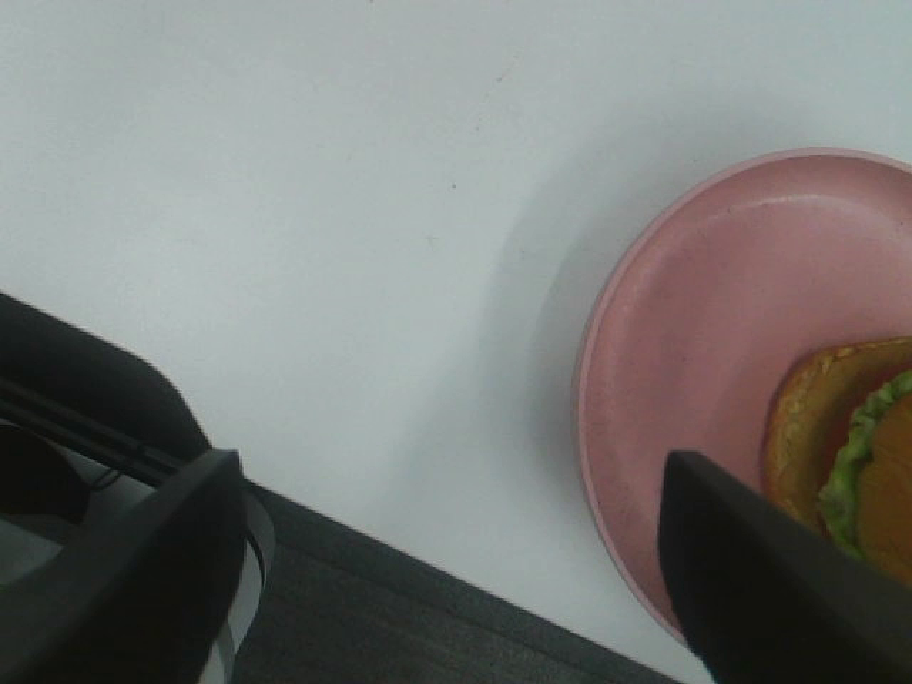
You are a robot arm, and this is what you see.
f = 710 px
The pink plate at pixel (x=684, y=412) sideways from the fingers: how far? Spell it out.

Right four inches.

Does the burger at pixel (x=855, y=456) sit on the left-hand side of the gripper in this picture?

No.

